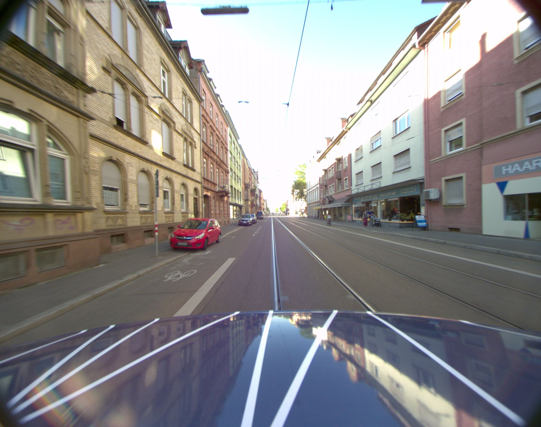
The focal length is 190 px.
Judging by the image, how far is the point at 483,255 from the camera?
740 centimetres

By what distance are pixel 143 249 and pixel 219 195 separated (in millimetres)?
14213

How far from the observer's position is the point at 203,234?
887cm

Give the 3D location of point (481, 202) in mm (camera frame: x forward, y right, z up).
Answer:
(10297, 11382, 690)

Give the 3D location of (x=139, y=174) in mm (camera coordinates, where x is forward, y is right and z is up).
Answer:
(10075, -6977, 2181)

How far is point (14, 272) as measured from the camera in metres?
4.14

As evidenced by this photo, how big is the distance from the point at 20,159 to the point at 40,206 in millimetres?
1597

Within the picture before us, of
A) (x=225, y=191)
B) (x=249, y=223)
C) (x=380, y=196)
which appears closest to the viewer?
(x=380, y=196)

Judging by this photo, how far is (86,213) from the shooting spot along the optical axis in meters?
5.68

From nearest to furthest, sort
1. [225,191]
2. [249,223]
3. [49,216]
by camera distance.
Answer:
1. [49,216]
2. [225,191]
3. [249,223]

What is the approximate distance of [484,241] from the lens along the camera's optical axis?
9.30 m

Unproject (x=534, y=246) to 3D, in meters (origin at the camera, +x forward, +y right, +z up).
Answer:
(7.75, 10.70, -1.28)

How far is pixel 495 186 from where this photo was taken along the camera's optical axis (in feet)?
31.2

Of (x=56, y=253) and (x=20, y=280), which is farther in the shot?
(x=56, y=253)

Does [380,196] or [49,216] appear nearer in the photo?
[49,216]

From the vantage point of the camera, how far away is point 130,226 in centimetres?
899

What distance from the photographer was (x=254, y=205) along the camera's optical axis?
2424 inches

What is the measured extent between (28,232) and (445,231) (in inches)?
742

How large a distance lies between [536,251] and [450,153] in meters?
7.70

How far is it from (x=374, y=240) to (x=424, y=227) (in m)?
5.45

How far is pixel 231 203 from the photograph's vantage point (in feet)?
98.6

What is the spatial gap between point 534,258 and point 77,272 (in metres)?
14.2

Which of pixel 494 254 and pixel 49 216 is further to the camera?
pixel 494 254
